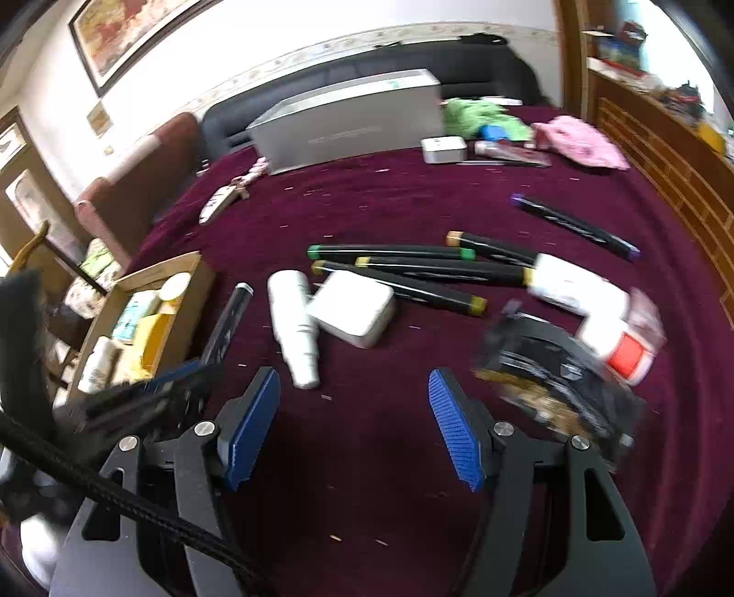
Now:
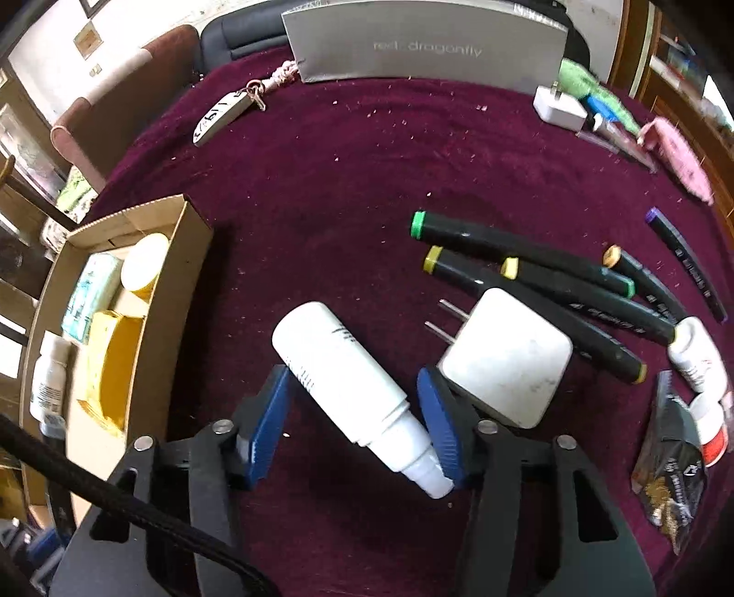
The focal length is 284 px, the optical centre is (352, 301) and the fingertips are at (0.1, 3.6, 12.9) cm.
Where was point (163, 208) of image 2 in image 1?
[186, 259]
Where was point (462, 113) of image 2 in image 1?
[363, 178]
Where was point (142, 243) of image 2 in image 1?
[173, 277]
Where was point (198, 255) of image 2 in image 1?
[207, 285]
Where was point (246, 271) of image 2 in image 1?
[232, 292]
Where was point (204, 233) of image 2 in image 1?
[210, 274]
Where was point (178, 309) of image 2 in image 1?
[193, 312]
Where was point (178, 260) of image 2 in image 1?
[195, 286]
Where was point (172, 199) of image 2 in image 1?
[192, 254]
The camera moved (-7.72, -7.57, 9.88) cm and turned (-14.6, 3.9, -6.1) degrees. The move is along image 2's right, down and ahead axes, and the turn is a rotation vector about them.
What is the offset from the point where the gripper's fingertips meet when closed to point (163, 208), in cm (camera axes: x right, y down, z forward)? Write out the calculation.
Same point in image 1: (186, 259)
Lens distortion: too large to triangulate
Depth by eye ~ 15.0 cm
Right of the camera ~ -12.6 cm
Down from the camera ~ -6.2 cm
Offset = (right, down, depth) - fingertips = (-12.6, -6.2, 15.0) - (0.1, 3.6, 12.9) = (-12.7, -9.8, 2.1) cm
If I closed now, would that point be between the fingertips? no
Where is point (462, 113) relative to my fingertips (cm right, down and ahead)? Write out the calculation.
Same point in image 1: (363, 178)
Lens distortion: too large to triangulate
Depth by eye ~ 19.3 cm
Right of the camera ~ 9.5 cm
Down from the camera ~ -16.4 cm
Offset = (right, down, depth) - fingertips = (9.5, -16.4, 19.3) - (0.1, 3.6, 12.9) = (9.4, -20.0, 6.4) cm
If I closed now, would that point be between the fingertips? no
